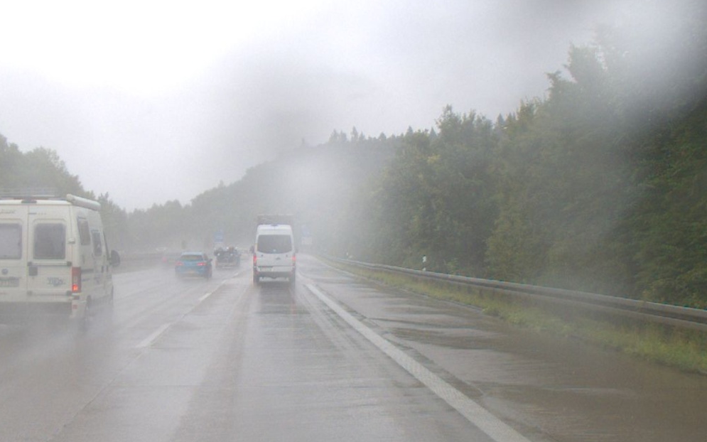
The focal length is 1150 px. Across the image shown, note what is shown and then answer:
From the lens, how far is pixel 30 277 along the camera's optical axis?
19.6 metres

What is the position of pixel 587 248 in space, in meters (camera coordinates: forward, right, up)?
(34.55, 6.91, -0.78)

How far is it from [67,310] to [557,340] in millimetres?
9486

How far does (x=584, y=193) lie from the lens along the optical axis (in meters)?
36.6

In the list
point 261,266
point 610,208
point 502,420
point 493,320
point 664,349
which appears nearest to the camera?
point 502,420

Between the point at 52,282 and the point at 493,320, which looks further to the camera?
the point at 493,320

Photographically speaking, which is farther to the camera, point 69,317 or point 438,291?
point 438,291

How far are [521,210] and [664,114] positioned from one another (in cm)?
1412

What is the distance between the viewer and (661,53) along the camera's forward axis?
82.2 ft

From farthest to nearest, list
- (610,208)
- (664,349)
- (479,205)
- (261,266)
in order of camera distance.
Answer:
(479,205) > (261,266) > (610,208) > (664,349)

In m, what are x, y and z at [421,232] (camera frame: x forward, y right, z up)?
(73.90, 4.34, -0.71)

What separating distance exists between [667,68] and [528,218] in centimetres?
1614

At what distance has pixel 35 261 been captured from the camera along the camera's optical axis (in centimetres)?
1961

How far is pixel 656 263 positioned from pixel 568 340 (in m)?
8.60

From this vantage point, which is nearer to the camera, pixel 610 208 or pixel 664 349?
pixel 664 349

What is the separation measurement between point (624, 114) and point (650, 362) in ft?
42.9

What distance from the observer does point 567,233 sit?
39157 millimetres

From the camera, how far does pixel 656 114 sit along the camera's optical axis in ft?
99.5

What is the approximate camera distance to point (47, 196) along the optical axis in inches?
782

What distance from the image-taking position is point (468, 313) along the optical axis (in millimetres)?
31524

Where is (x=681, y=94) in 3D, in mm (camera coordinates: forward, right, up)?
(25182, 7001, 2573)

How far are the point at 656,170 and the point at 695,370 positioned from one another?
14.6m

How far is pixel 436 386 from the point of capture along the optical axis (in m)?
13.7
